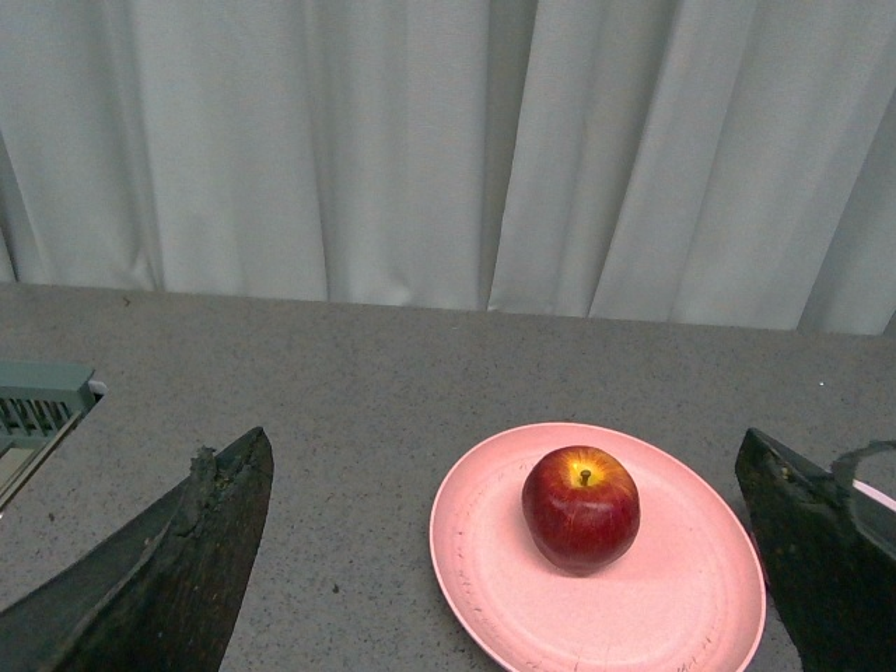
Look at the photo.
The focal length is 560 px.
What lateral direction should the gripper take to retreat from the plate at [676, 605]?
left
Is it true that advancing the gripper 4 inches would make its fingertips undershoot the plate at [676, 605]?
yes
Would you say the apple is to the left of my fingertips?
no
When the apple is moved to the plate at [676, 605], is the motion up or down in the image?
down
